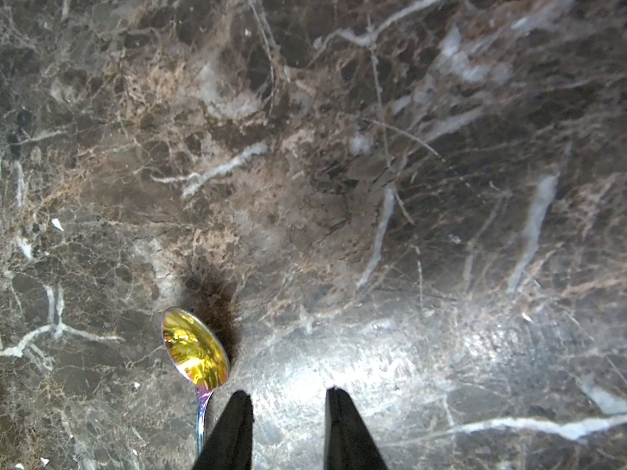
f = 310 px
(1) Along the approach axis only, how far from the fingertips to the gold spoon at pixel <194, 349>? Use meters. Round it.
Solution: Roughly 0.05 meters
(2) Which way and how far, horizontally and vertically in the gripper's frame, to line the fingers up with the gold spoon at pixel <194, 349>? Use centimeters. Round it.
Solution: 4 centimeters to the left, 3 centimeters down
